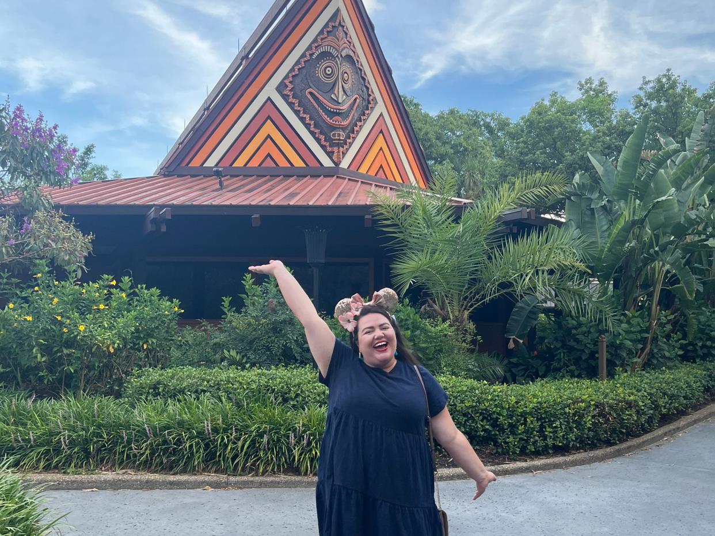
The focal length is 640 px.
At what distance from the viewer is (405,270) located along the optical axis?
840 cm

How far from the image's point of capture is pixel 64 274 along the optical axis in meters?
11.8

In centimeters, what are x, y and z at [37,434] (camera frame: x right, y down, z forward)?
(-314, 164, 630)

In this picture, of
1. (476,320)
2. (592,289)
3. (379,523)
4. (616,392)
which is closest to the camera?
(379,523)

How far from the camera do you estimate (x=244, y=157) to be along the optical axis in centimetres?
1282

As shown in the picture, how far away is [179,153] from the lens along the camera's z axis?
12.9m

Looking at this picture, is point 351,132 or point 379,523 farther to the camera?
point 351,132

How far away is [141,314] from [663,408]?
278 inches

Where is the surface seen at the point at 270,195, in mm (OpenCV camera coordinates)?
(-1427, -1190, 10555)

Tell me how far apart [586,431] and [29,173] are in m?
7.91

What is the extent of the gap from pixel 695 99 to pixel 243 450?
24370 mm

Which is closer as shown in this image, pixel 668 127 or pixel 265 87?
pixel 265 87

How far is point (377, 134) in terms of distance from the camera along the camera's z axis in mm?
14398

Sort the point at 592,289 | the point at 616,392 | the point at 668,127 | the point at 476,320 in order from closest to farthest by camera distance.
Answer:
1. the point at 616,392
2. the point at 592,289
3. the point at 476,320
4. the point at 668,127

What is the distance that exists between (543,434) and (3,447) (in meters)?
5.55

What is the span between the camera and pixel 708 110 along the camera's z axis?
68.4 feet

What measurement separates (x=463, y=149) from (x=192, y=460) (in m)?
32.4

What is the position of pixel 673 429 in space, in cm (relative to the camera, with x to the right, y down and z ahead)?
(419, 214, 850)

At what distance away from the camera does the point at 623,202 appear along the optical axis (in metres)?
10.0

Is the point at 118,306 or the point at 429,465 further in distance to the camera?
the point at 118,306

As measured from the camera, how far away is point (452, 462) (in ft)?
21.4

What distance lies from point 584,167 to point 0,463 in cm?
2564

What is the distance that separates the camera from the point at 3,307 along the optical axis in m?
11.1
